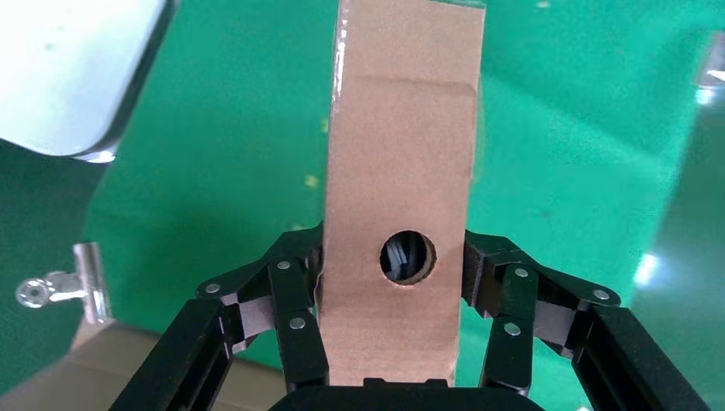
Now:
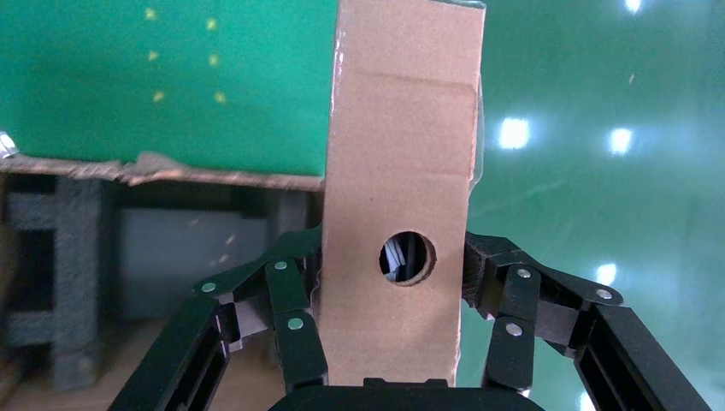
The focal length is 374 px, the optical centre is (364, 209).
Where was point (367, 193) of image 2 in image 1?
moved
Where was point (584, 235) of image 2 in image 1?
out of view
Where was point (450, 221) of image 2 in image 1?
moved
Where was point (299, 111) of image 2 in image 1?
hidden
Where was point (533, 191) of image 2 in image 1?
out of view
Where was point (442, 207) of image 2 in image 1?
moved
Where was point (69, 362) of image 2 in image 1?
out of view
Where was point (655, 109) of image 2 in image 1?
out of view
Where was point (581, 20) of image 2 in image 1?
out of view
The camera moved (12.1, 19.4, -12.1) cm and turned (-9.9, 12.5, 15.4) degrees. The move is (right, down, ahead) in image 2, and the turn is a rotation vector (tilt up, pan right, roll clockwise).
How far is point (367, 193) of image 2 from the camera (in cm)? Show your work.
In image 1: it moved, so can't triangulate
Depth ≈ 12.5 cm
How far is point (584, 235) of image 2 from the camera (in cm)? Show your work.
In image 1: out of view, so can't triangulate
Depth ≈ 77.9 cm
